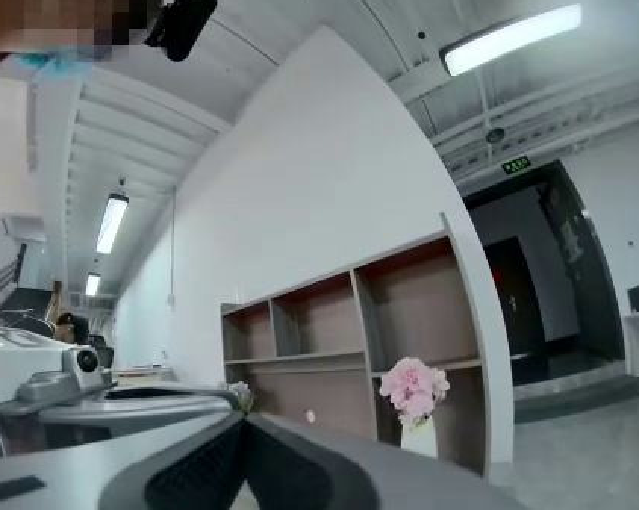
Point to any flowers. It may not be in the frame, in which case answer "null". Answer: column 415, row 388
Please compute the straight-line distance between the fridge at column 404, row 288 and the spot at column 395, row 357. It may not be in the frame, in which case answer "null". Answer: null
